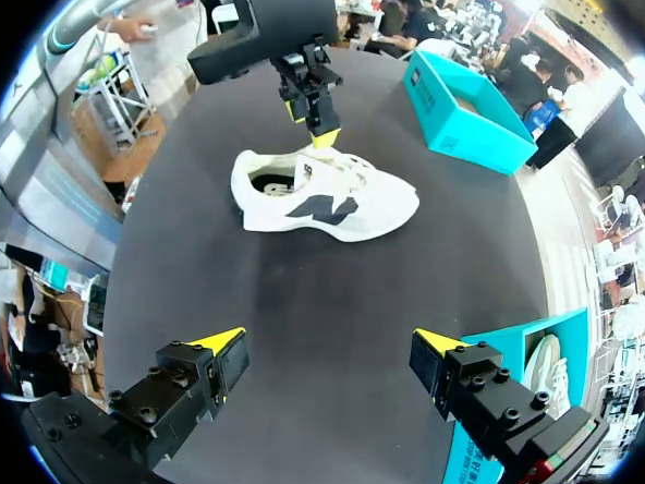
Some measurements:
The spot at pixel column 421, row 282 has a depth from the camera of 34.6 centimeters.
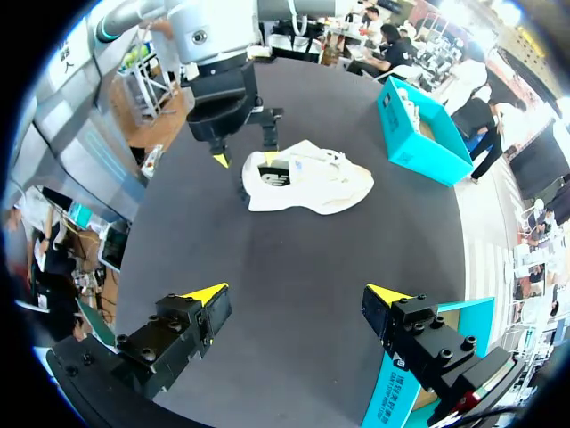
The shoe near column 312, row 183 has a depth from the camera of 32.4 centimeters.
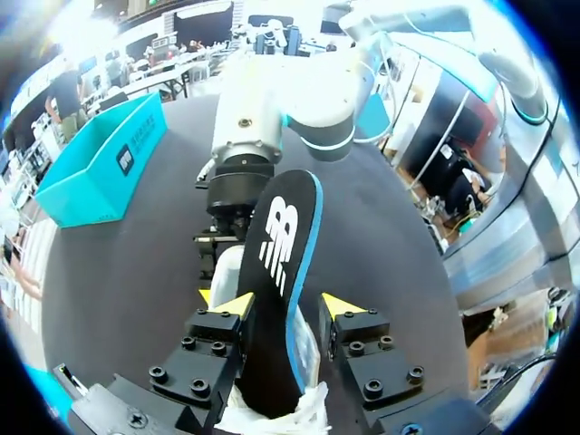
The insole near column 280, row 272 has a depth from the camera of 10.5 centimeters.
